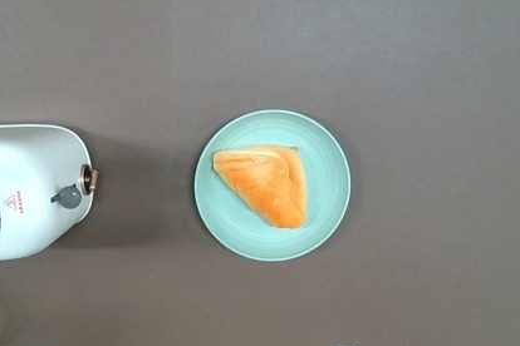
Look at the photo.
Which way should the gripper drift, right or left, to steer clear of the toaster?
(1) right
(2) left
1
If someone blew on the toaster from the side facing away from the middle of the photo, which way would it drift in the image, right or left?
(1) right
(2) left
1
